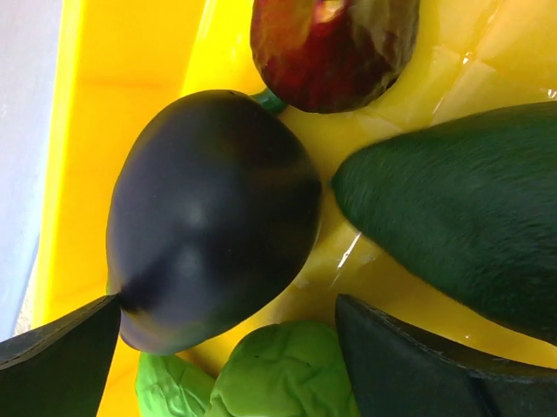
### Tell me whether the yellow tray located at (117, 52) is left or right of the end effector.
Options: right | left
left

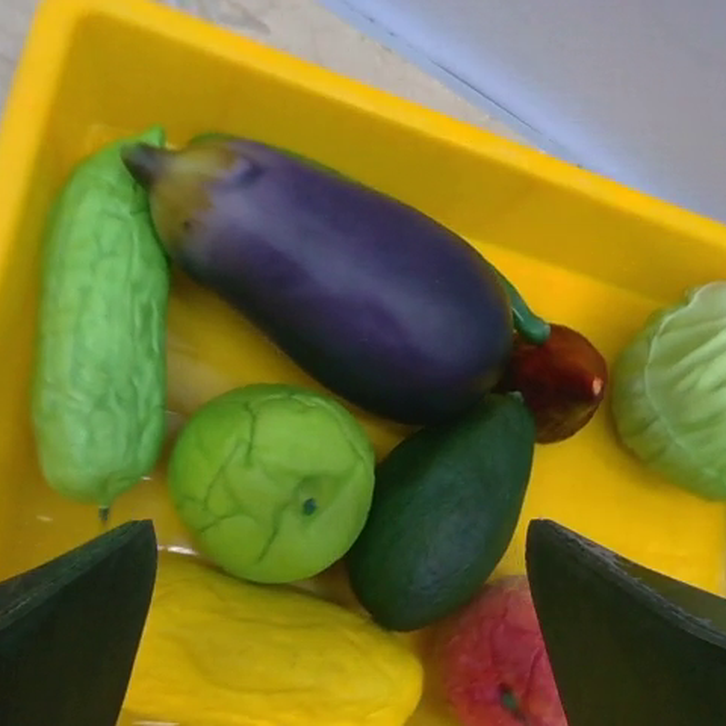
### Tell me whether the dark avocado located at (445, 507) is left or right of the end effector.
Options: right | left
right

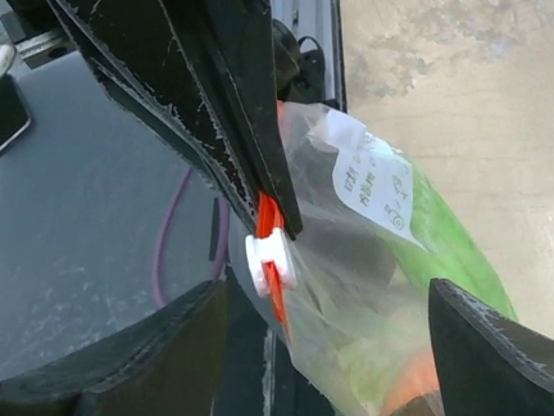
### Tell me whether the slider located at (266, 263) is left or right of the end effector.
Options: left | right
left

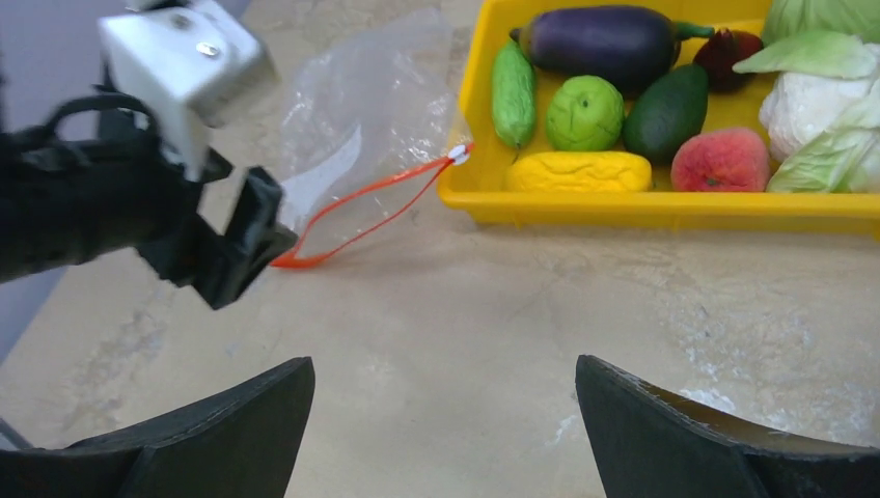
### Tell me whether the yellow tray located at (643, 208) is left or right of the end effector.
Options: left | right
right

